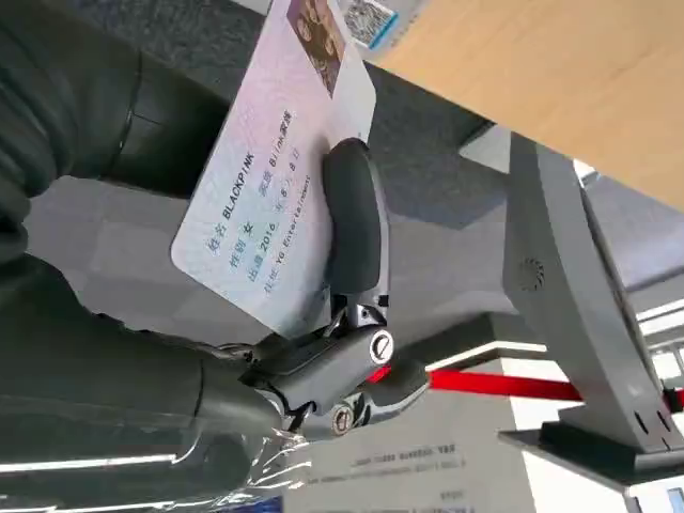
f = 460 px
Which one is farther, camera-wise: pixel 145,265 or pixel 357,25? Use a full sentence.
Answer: Ranking pixel 145,265 and pixel 357,25 by depth, the farther comes out as pixel 145,265.
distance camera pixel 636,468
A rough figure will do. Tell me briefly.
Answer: In camera coordinates, pixel 636,468 has a depth of 0.9 metres.
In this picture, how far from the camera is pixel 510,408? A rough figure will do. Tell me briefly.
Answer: The depth at pixel 510,408 is 3.0 metres.
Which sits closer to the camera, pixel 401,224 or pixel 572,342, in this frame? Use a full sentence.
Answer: Between pixel 401,224 and pixel 572,342, the one that comes first in depth is pixel 572,342.
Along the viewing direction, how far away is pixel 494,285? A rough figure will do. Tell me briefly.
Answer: The z-distance from the camera to pixel 494,285 is 2.9 metres.
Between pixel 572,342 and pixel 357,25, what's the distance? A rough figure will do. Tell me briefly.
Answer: The distance separating pixel 572,342 and pixel 357,25 is roughly 1.1 metres.
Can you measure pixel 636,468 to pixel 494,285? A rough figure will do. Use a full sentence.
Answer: Measured in 3D, the distance from pixel 636,468 to pixel 494,285 is 2.0 metres.
